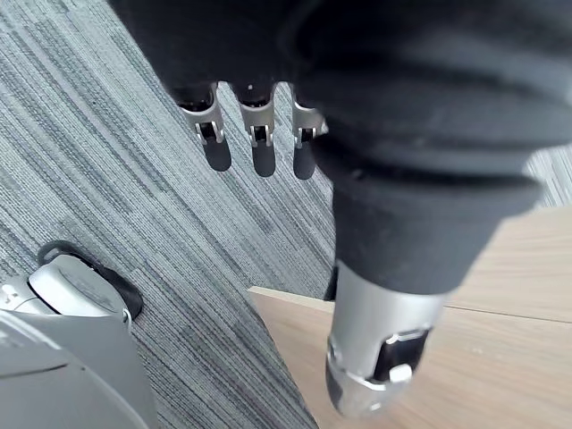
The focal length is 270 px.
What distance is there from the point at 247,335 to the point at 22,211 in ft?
1.531

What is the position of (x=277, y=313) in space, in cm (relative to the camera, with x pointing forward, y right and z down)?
(46.0, -2.9, 15.4)

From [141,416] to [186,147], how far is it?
0.515 m

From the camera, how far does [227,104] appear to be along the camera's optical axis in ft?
2.116

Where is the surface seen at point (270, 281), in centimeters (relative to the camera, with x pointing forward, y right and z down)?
(64.3, -5.7, 14.1)

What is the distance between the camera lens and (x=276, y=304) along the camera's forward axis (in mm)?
445

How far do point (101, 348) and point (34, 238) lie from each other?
1.260ft

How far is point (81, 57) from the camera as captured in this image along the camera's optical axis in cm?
51.5

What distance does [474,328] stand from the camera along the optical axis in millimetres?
169

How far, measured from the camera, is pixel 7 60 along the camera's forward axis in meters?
0.460

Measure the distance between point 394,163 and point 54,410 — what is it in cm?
18.2

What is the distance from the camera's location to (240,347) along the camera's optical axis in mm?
591

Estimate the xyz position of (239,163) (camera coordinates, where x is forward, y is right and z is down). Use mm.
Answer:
(644, -129, -142)

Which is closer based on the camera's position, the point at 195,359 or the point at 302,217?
the point at 195,359

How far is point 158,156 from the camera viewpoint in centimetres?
56.0

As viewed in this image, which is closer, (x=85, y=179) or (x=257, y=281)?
(x=85, y=179)

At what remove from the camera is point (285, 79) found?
0.061 m

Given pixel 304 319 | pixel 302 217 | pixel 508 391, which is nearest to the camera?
pixel 508 391

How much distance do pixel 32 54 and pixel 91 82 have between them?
0.099 meters

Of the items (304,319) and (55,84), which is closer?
(304,319)

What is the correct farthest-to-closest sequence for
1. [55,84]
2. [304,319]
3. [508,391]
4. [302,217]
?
[302,217], [55,84], [304,319], [508,391]

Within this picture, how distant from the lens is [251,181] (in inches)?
25.68

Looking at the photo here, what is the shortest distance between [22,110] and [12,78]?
0.196 feet
